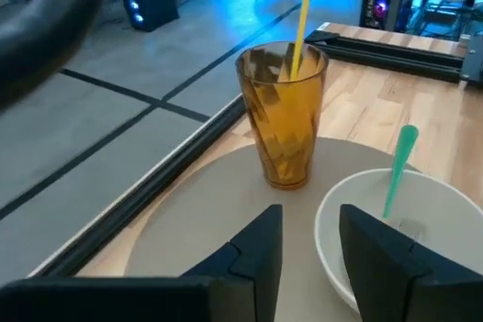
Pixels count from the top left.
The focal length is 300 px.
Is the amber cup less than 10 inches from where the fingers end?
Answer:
Yes.
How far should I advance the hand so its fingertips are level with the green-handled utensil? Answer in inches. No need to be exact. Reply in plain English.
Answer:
Close to 7 inches.
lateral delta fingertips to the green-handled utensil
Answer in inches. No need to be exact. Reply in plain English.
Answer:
4 inches to the right, approximately.
